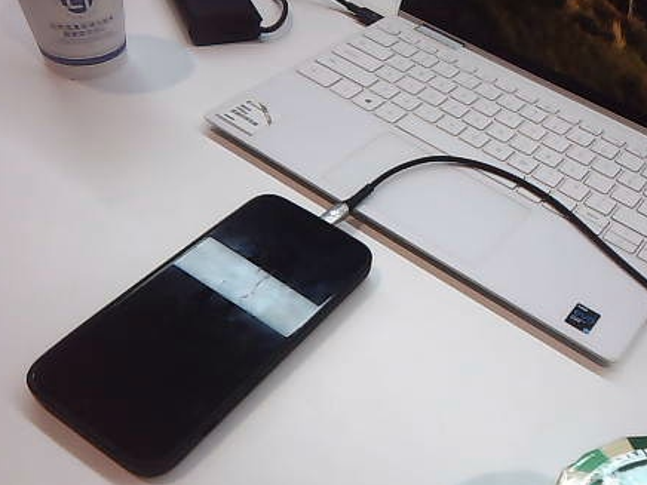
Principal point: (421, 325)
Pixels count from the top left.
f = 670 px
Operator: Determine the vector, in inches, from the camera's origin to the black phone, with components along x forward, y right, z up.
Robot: (12.6, -4.0, -0.1)
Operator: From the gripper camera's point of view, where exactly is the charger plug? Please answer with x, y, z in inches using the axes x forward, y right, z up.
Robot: (15.1, -1.9, 2.6)
